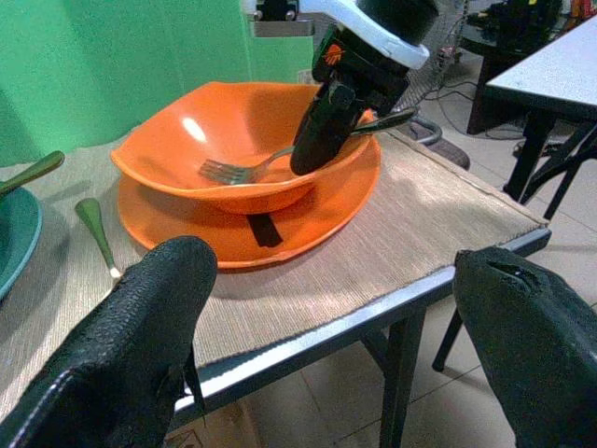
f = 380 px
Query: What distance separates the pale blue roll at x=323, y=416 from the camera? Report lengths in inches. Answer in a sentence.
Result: This image doesn't seem to have a pale blue roll in it.
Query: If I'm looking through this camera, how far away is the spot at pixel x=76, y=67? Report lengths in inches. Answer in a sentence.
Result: In this image, the depth of the spot at pixel x=76, y=67 is roughly 14.5 inches.
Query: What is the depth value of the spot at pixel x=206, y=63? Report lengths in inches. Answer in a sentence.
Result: The range from the camera to the spot at pixel x=206, y=63 is 16.3 inches.
